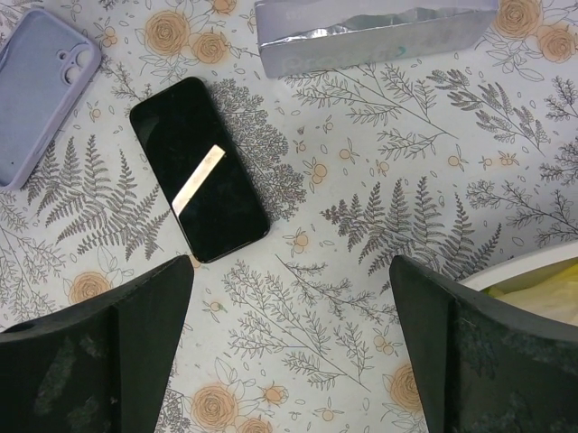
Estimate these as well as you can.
- What's the depth of the lilac case in this frame in mm?
- 311 millimetres
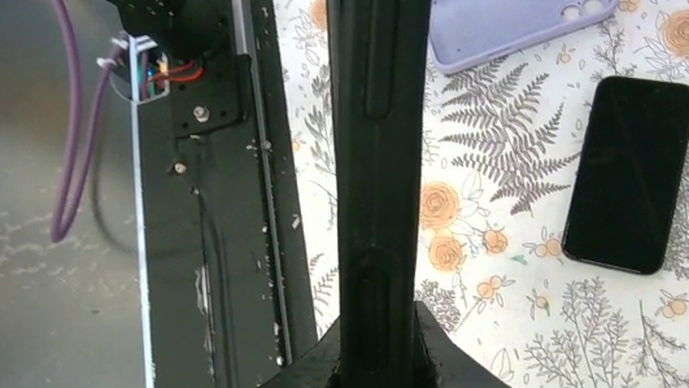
- What's the depth of the phone in this frame in mm?
- 370 millimetres
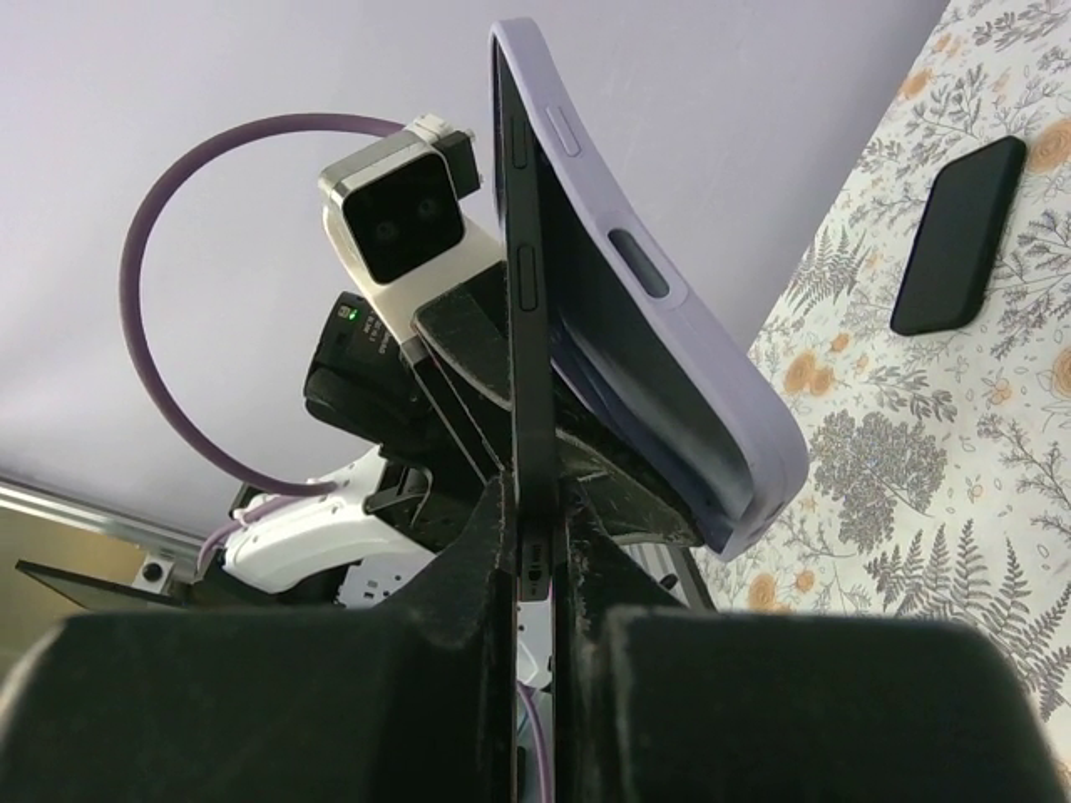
- What's the depth of the lilac case in this frame in mm?
- 172 millimetres
